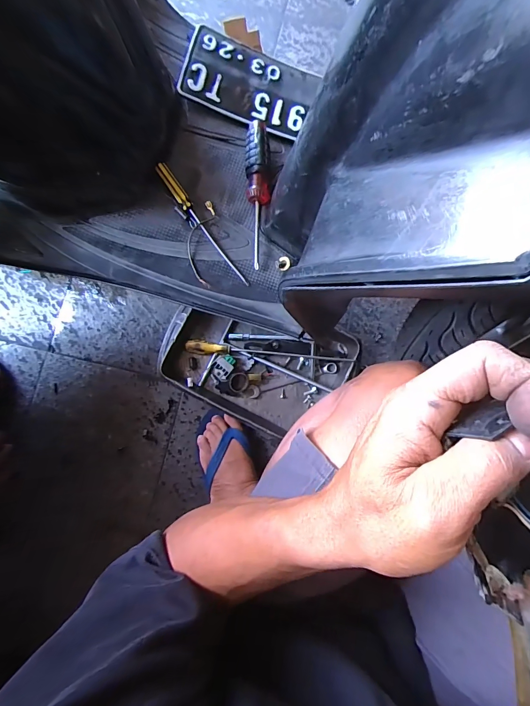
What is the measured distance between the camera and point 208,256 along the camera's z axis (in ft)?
1.486

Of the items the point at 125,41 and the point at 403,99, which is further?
the point at 125,41

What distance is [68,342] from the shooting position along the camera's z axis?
73.0cm

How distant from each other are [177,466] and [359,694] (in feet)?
1.602

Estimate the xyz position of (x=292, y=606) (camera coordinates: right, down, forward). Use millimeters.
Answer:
(29, 265, 358)

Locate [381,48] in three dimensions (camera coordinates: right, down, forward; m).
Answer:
(0.069, -0.182, 0.205)

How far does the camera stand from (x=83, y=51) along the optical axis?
32.0 cm

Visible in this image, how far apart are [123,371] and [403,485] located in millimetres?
665

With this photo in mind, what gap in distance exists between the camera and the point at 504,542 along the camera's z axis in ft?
0.618

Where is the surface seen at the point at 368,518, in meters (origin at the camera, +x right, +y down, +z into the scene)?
(0.048, 0.077, 0.160)

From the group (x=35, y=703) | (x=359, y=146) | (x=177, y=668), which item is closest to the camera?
(x=35, y=703)

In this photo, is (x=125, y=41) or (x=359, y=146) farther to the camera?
(x=125, y=41)

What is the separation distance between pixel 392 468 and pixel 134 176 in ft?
1.354

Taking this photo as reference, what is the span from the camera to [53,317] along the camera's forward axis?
0.726 meters

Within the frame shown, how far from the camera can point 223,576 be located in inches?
10.20

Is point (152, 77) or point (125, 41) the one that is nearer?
point (125, 41)

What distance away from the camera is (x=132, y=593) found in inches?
10.25

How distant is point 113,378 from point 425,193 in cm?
67.0

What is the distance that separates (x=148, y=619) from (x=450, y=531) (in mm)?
216

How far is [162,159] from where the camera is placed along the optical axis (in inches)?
16.83

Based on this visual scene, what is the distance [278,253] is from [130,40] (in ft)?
0.882

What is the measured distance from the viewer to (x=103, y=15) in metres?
0.323

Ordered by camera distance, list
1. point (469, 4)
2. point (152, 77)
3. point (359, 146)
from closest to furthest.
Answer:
1. point (469, 4)
2. point (359, 146)
3. point (152, 77)
